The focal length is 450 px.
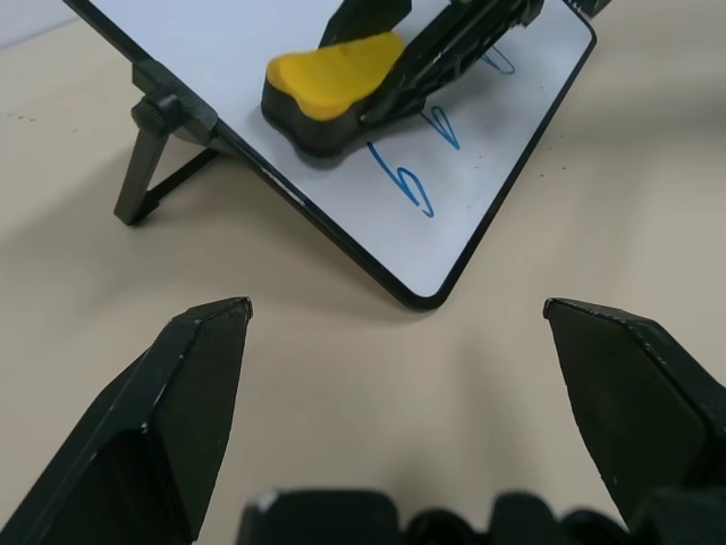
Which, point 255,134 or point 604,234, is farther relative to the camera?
point 604,234

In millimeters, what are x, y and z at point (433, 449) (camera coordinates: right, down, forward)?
(23, 55, 142)

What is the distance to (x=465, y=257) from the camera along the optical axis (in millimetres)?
188

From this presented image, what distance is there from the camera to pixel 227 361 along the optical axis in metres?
0.09

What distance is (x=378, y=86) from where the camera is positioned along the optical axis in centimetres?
16.1

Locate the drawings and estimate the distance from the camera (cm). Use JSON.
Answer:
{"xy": [423, 196], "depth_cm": 19.0}

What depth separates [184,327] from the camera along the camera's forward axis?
7.5cm

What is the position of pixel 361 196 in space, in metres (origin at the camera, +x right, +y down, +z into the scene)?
(-0.001, -0.031, 0.176)

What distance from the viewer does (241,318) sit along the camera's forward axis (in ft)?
0.33

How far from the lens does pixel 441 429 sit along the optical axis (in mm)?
146

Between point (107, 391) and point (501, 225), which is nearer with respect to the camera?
point (107, 391)

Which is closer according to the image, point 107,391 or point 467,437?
point 107,391

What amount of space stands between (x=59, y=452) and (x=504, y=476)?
118 millimetres

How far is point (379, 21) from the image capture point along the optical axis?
18.4 centimetres

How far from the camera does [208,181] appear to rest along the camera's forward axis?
0.838ft

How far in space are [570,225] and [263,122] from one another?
0.14 metres

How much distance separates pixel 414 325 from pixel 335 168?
6.9 centimetres

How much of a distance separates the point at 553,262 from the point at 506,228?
2.7 cm
